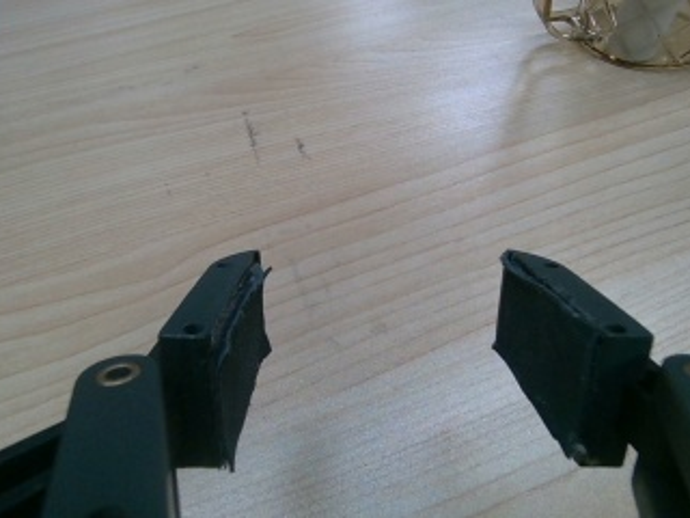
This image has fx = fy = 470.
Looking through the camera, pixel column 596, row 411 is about 7 cm away.
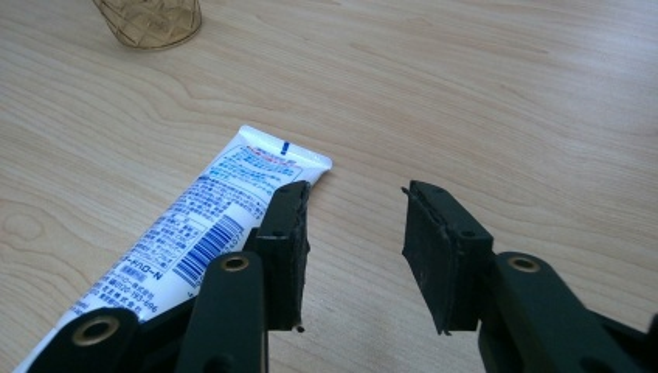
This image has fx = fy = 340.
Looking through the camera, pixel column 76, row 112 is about 22 cm away.
